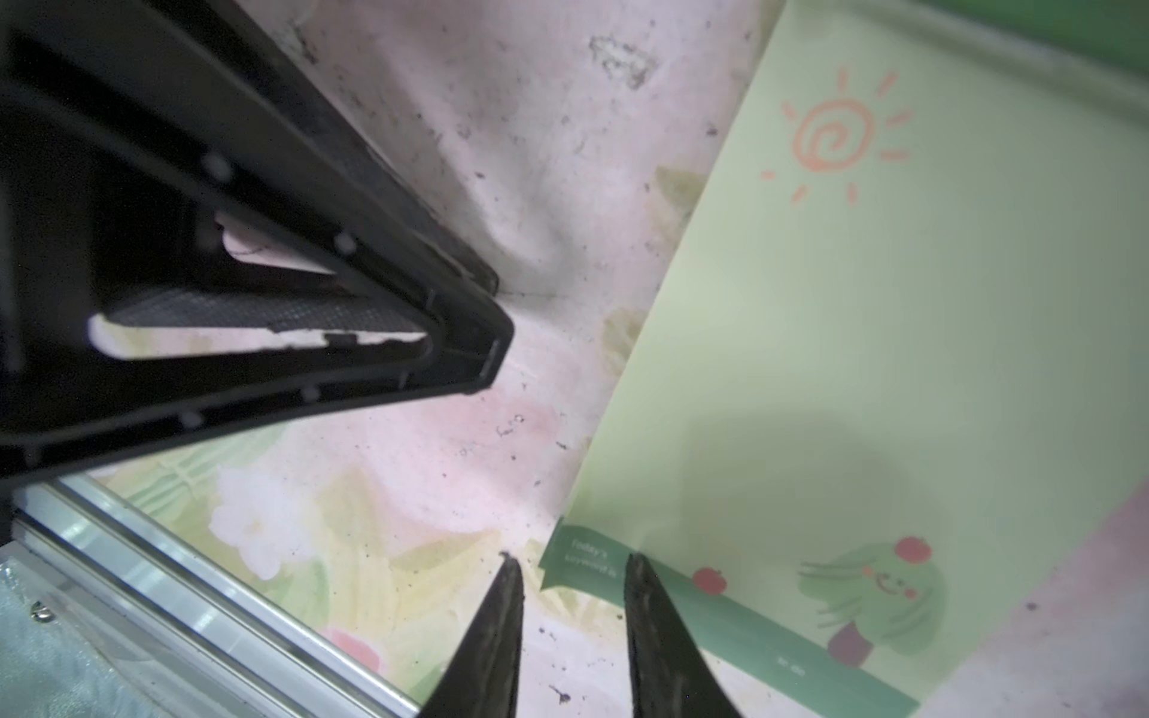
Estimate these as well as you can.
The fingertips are 0.8 inches off the table.
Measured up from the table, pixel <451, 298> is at 1.3 inches.
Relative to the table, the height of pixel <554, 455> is 0.0 inches.
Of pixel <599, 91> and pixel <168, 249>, pixel <168, 249> is higher.
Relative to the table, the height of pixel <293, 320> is 0.8 inches.
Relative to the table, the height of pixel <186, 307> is 1.1 inches.
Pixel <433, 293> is 1.3 inches above the table.
